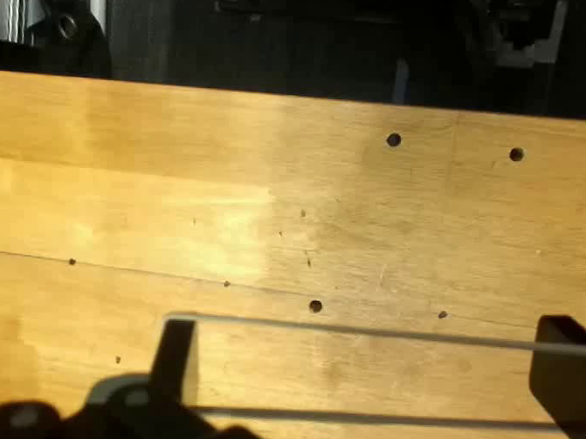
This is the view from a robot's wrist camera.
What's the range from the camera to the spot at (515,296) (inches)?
About 17.7 in.
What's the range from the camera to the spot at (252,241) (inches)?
About 18.6 in.
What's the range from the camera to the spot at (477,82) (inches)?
About 46.0 in.
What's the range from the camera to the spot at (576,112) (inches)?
About 46.0 in.
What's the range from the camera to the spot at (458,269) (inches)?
About 17.8 in.
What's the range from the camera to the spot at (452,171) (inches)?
About 17.4 in.
